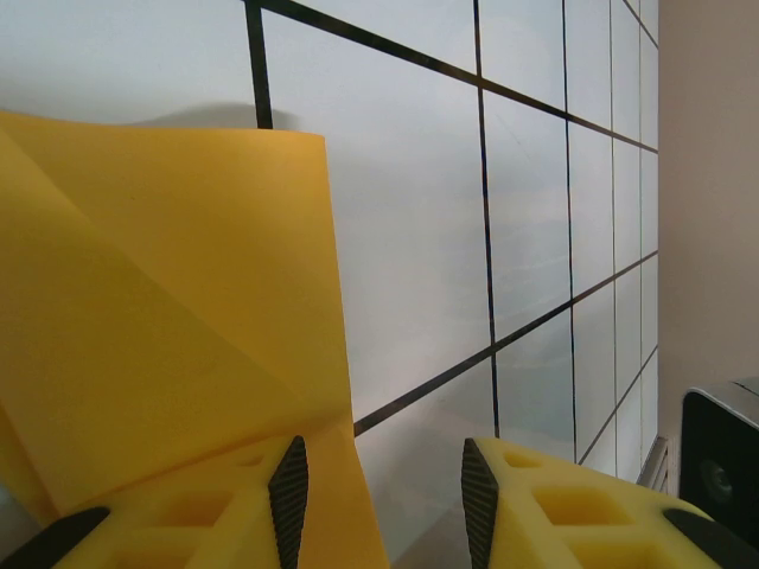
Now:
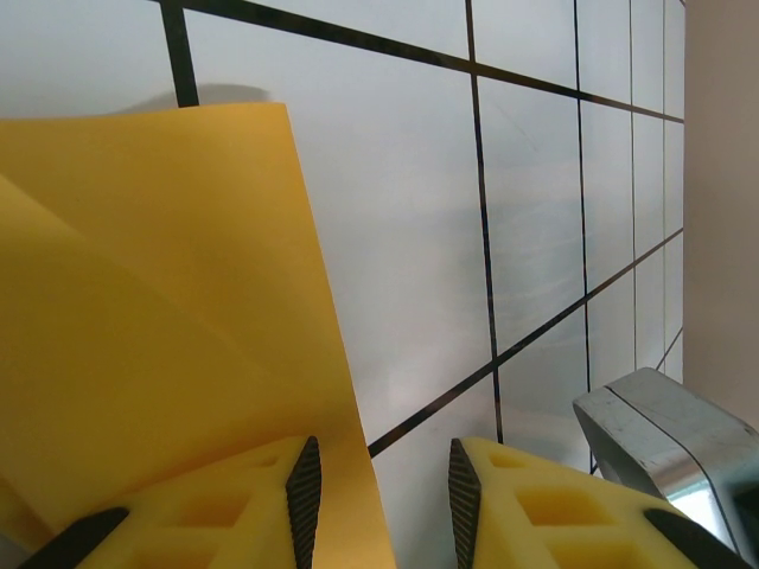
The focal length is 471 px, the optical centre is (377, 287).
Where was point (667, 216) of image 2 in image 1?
[643, 239]
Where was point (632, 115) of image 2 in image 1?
[613, 141]
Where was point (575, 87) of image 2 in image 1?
[564, 108]
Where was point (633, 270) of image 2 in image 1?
[613, 283]
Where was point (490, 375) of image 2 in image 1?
[489, 369]
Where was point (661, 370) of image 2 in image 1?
[638, 380]
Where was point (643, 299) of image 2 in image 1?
[622, 314]
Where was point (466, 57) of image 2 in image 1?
[474, 71]
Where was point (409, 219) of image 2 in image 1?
[424, 215]
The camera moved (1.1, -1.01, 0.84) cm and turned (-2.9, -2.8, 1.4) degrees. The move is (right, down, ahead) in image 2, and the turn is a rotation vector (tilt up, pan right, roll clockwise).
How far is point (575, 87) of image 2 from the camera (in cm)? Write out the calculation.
In image 1: (564, 108)
Lens distortion: small
With the camera's turn undone = (564, 108) rotated by (2.9, 2.8, -1.4) degrees = (591, 71)
Disparity in x = 591 - 575 = 16 px
Pixels from centre = 591 - 377 = 214 px
Depth = (focal length × move right - pixels from centre × move ahead) / disparity = (471 × 1.1 - 214 × 0.84) / 16 = (518.1 - 179.76) / 16 = 338.34 / 16 = 21.1 cm
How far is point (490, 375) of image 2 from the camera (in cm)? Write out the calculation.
In image 1: (489, 369)
Lens distortion: small
With the camera's turn undone = (489, 369) rotated by (2.9, 2.8, -1.4) degrees = (514, 342)
Disparity in y = 342 - 375 = -33 px
Pixels from centre = 342 - 287 = 55 px
Depth = (focal length × move down - pixels from centre × move ahead) / disparity = (471 × (-1.01) - 55 × 0.84) / (-33) = (-475.71 - 46.2) / (-33) = -521.91 / (-33) = 15.8 cm
